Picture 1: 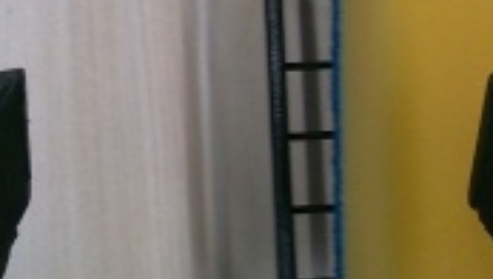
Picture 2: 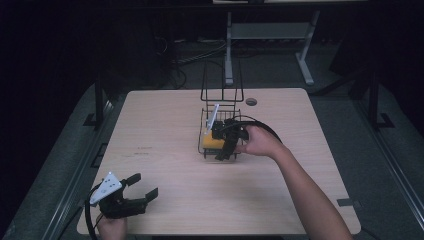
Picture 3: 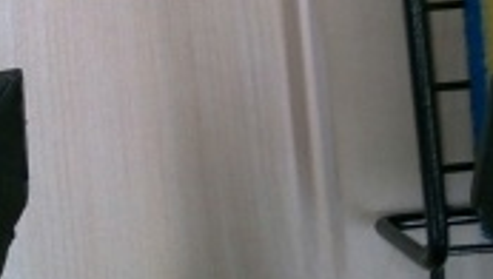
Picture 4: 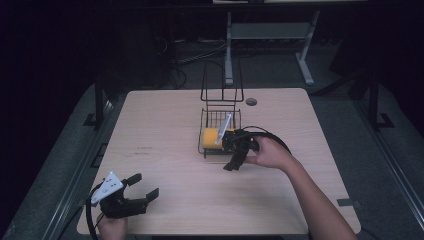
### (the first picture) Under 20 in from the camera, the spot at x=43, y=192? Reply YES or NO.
YES

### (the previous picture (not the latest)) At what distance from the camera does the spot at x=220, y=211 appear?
6.7 in

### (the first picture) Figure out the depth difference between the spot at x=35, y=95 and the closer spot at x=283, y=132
1.3 in

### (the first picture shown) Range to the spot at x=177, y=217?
7.3 in

